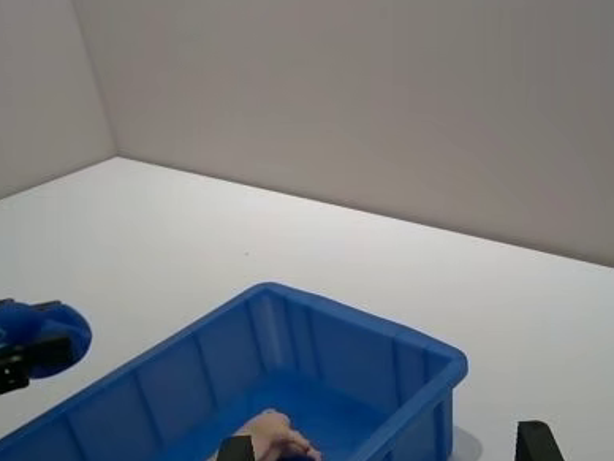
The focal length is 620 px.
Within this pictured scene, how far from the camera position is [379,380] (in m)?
0.397

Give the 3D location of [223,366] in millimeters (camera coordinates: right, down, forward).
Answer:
(-57, 94, 431)

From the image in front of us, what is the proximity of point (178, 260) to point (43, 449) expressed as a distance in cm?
32.8

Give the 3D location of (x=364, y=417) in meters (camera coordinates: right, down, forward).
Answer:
(0.038, 0.125, 0.406)

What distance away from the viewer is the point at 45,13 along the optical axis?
0.897 metres

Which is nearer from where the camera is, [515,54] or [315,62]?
[515,54]

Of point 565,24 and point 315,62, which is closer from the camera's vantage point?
point 565,24

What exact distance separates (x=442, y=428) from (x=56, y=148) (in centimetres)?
78.1

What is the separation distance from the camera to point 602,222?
0.545 m

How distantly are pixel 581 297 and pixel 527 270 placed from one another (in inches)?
2.43

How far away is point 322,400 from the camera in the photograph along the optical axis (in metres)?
0.427

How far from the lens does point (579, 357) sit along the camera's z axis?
0.435m

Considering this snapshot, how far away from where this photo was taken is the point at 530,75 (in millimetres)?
542

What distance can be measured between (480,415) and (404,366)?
0.072 m

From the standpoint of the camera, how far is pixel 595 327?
462mm

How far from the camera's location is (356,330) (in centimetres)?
39.4

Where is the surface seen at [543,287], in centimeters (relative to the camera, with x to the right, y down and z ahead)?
(20.6, 4.9, 52.2)

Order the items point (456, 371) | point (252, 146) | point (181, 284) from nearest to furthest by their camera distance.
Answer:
1. point (456, 371)
2. point (181, 284)
3. point (252, 146)

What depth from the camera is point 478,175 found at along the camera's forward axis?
0.609 meters

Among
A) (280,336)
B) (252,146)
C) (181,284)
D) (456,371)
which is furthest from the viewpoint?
(252,146)

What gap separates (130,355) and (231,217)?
0.244m

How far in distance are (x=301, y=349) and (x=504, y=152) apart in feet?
0.936

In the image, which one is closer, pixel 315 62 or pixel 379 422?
pixel 379 422
